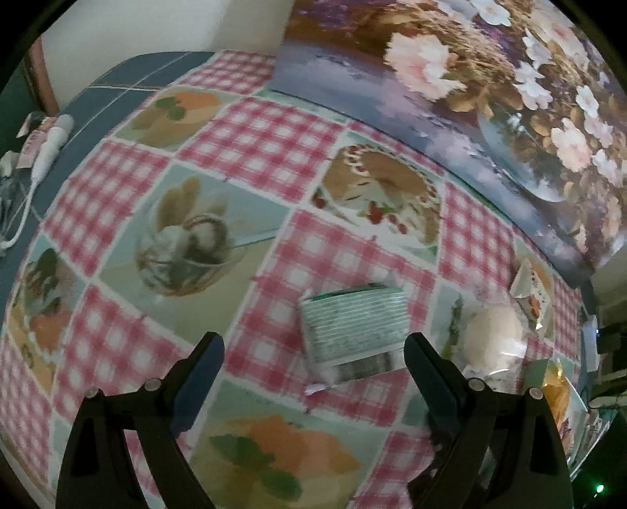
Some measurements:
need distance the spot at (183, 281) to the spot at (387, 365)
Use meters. About 0.136 m.
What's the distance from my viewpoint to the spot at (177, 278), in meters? The spot at (177, 278) sits about 0.142 m away.
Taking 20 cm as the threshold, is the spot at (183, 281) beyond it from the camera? No
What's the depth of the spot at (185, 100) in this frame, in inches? The depth is 8.0 in.
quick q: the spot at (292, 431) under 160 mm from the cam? Yes
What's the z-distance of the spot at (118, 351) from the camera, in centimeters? Looks like 11.6 cm.
